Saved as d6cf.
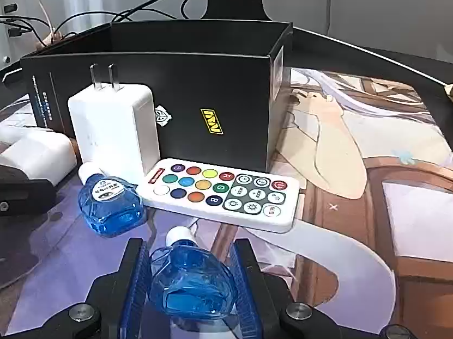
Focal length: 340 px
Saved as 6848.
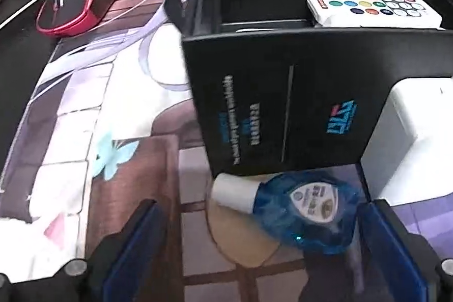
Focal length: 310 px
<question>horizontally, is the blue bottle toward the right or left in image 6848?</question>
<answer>right</answer>
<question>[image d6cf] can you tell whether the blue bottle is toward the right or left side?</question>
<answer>left</answer>
